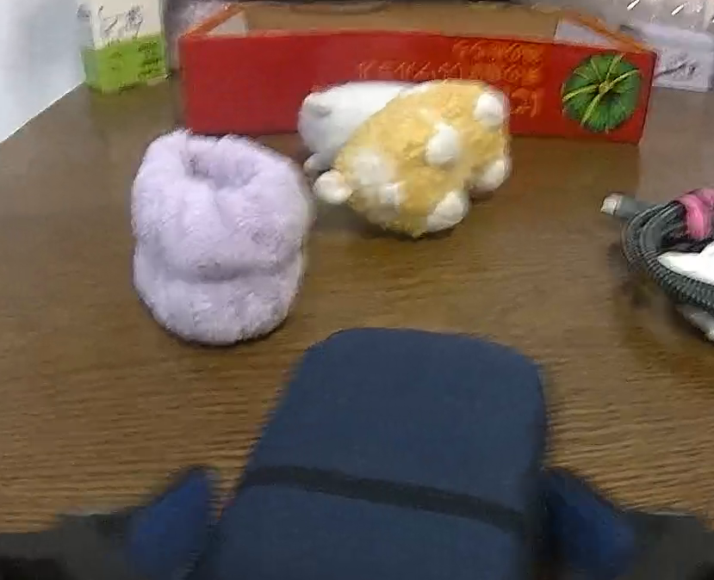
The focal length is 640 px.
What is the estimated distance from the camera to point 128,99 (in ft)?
1.805

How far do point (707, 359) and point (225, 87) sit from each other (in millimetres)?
333

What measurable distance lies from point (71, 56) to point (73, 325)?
0.634 meters

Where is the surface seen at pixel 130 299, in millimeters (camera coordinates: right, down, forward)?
(-91, 3, 248)

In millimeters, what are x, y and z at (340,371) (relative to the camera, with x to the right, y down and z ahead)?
(-4, 21, 164)

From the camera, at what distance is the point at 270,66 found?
1.310 feet

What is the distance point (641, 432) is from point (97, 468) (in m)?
0.162

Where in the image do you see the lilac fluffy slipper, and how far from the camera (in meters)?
[214,249], 0.197 meters

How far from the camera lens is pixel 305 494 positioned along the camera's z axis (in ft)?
0.417

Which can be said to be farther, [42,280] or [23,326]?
[42,280]

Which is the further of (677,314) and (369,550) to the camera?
(677,314)

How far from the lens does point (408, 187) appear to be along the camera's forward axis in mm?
266

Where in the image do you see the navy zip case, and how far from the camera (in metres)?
(387, 481), 0.129 metres

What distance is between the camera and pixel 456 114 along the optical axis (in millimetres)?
292

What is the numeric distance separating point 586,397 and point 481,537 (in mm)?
92

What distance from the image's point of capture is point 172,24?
622 mm

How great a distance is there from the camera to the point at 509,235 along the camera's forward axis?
29.3 centimetres

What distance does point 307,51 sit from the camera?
0.394 m

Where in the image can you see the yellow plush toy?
[425,158]

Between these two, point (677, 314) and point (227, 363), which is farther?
point (677, 314)
